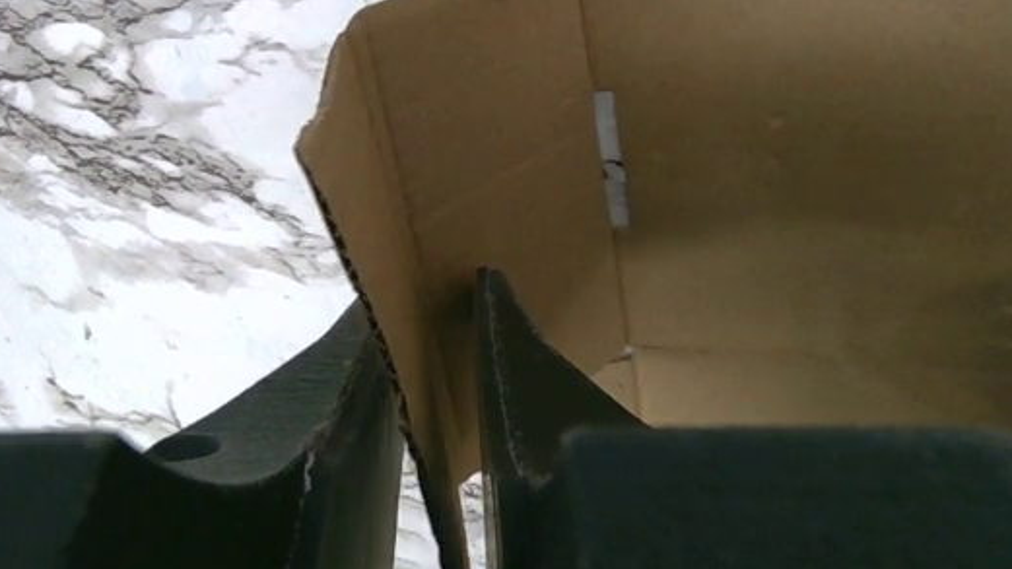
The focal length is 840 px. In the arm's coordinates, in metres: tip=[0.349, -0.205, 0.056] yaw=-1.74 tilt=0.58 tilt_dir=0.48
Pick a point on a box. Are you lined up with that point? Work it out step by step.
Box: at (459, 169)
Where the gripper would land: (514, 197)
Gap right in the picture ≈ 0.002 m
Gap up in the picture ≈ 0.022 m
Picture right, in the arm's axes = (cos(yaw), sin(yaw)) = (cos(-1.74), sin(-1.74)) = (-0.168, -0.986)
Picture up, in the arm's axes = (-sin(yaw), cos(yaw)) = (0.986, -0.168)
Move = gap right × picture right + gap up × picture up = 0.002 × (-0.168, -0.986) + 0.022 × (0.986, -0.168) = (0.021, -0.006) m
New position = tip + move = (0.349, -0.205) + (0.021, -0.006) = (0.370, -0.211) m
Distance to move = √(0.021² + (-0.006)²) = 0.022 m
Lined up (within 0.02 m)? 0.022 ≥ 0.02, so no
